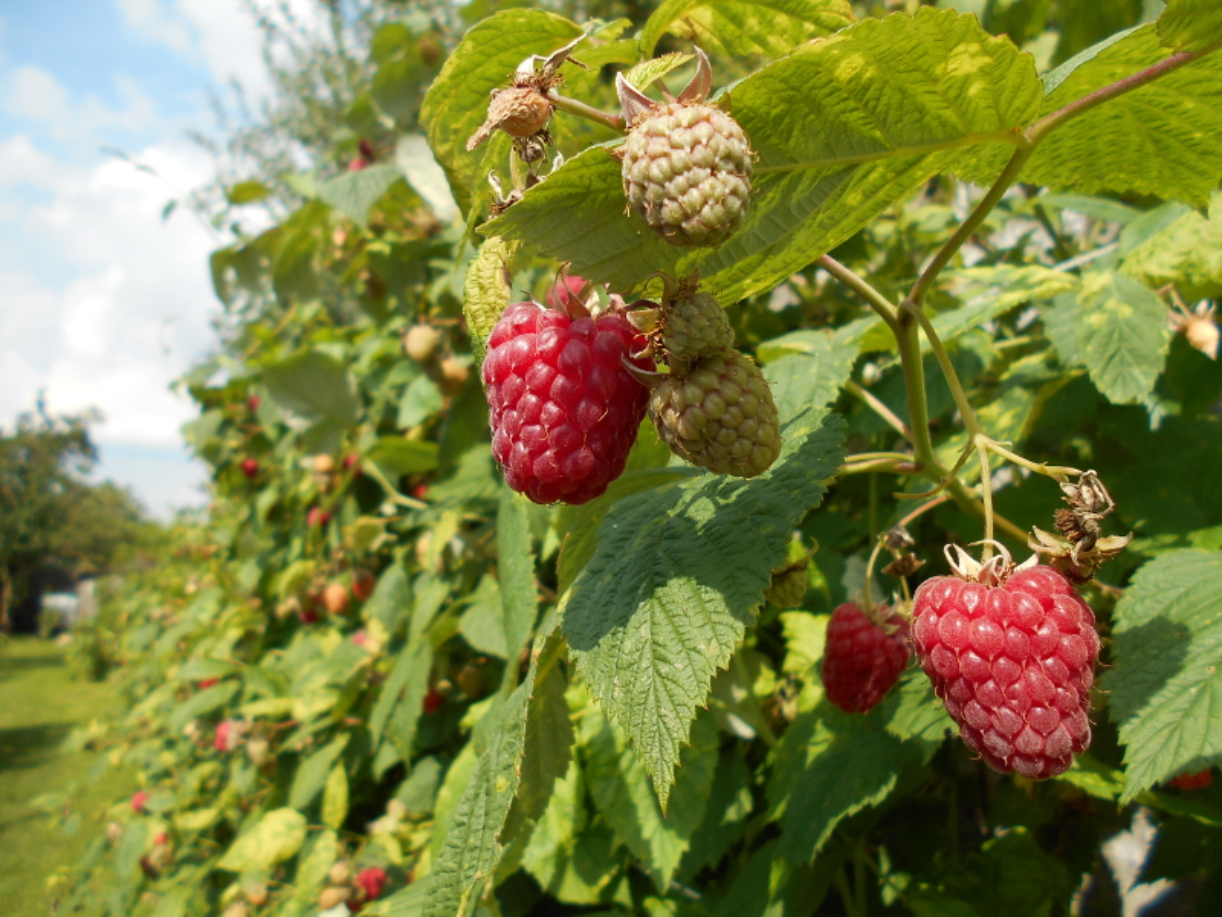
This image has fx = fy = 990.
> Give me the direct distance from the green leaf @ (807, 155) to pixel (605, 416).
About 0.038 m.
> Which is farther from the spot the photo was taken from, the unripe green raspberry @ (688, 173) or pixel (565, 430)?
Looks like pixel (565, 430).
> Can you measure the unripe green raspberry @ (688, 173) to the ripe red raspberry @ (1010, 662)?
~0.068 m
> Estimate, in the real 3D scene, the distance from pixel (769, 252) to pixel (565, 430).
approx 0.032 m
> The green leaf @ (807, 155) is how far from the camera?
0.110 m.
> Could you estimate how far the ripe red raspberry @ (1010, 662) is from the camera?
That's 0.116 m.
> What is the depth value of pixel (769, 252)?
About 0.118 m from the camera.
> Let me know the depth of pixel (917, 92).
0.105 m.
